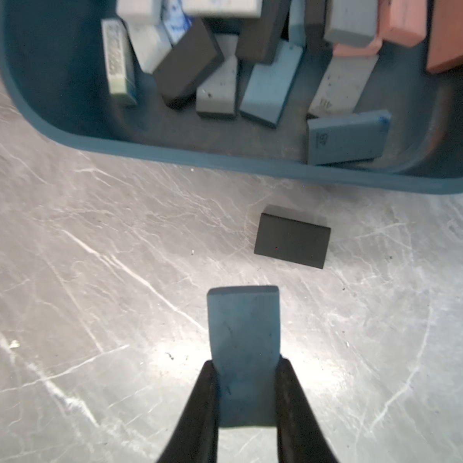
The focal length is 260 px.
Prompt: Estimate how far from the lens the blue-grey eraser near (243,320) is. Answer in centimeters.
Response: 8.6 centimetres

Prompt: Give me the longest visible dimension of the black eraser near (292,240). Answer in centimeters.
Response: 4.4 centimetres

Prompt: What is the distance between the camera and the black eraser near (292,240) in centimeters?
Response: 16.2 centimetres

